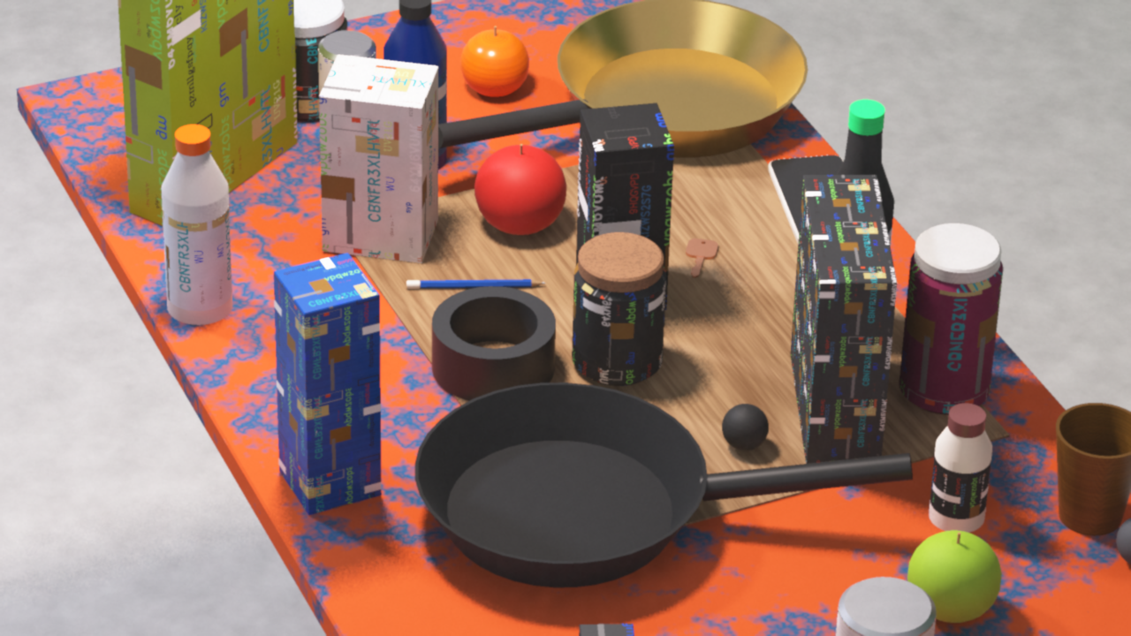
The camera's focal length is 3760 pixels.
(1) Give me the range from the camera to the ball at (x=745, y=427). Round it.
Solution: Around 315 cm
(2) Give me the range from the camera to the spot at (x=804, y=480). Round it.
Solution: Around 306 cm
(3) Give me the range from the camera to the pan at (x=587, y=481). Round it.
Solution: Around 314 cm
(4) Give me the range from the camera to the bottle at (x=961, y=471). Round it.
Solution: Around 306 cm
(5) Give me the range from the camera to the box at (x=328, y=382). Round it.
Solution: Around 303 cm
